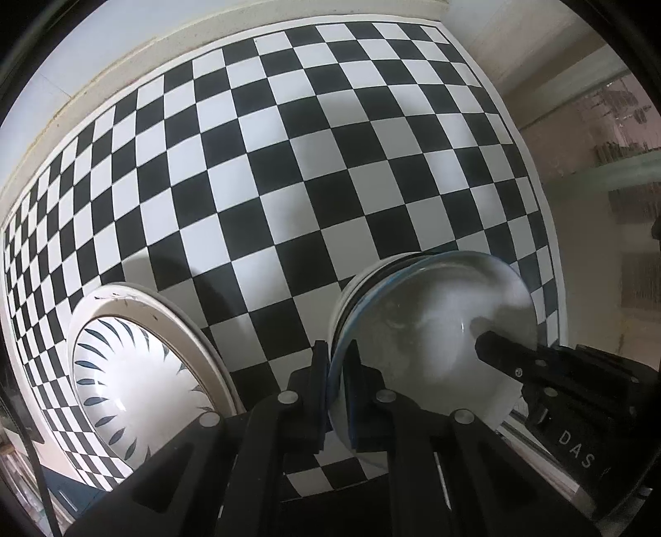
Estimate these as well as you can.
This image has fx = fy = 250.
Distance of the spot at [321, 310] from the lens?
21 cm
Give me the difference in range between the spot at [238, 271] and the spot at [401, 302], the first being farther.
4 cm
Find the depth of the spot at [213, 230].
19 cm
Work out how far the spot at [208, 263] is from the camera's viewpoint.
19 cm
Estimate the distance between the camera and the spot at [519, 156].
22 cm
